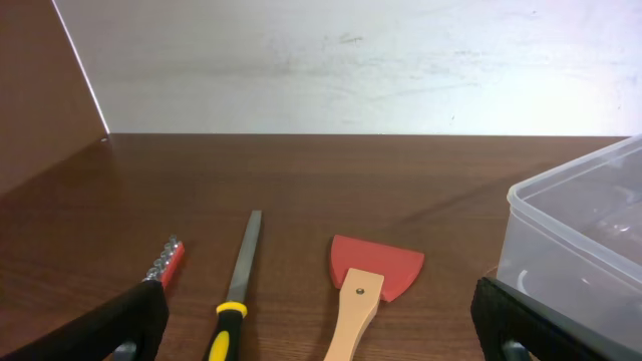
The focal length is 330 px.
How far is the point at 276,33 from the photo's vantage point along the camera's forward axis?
1.811 feet

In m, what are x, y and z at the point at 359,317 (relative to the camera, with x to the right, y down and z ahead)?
(0.030, 0.112, 0.266)

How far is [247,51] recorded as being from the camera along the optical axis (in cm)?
57.5

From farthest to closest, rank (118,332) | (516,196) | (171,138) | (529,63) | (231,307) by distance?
1. (171,138)
2. (529,63)
3. (231,307)
4. (516,196)
5. (118,332)

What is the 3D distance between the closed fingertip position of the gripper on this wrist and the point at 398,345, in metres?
0.200

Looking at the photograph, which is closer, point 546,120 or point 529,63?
point 529,63

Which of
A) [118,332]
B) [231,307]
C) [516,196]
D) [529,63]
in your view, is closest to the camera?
[118,332]

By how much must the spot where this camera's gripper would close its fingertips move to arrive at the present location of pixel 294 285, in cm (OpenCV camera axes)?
(-2.6, 6.8, 22.1)

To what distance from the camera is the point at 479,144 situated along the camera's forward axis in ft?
1.848

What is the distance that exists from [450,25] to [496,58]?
94mm

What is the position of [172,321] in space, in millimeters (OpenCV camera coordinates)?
(-133, 125, 287)

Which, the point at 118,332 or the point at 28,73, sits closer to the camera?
the point at 118,332

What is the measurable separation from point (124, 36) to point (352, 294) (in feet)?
2.010

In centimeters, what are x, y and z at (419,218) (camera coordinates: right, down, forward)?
(11.9, 4.5, 39.8)

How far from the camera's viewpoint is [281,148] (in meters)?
0.587

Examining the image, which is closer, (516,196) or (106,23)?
(516,196)

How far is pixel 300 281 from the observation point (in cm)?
32.0

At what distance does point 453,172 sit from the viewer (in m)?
0.487

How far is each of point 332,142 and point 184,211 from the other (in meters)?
0.283

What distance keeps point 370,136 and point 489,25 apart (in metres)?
0.257

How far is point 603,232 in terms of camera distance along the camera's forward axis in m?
0.358

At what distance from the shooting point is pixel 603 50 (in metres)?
0.500

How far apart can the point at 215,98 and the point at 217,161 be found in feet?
0.490

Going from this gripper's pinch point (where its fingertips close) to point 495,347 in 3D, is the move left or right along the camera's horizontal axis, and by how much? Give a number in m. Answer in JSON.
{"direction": "right", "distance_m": 0.046}

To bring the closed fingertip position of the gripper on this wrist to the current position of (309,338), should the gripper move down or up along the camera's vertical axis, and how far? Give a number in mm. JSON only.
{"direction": "down", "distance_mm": 96}

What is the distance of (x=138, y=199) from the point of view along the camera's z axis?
46.5 cm

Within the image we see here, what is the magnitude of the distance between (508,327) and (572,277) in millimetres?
202
